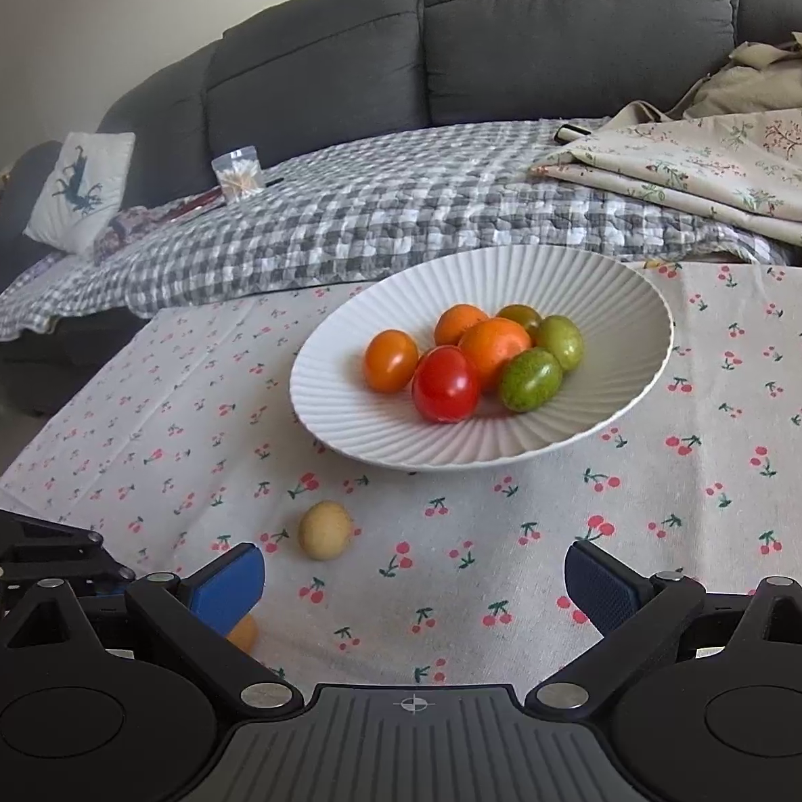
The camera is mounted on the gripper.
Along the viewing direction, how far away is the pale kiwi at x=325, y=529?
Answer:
0.219 metres
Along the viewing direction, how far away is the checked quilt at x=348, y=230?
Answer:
0.458 metres
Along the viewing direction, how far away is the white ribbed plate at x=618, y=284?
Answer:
0.277 metres
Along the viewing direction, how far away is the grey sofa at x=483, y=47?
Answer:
0.691 metres
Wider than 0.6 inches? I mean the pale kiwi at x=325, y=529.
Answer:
yes
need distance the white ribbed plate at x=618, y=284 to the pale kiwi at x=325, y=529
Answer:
0.216 metres
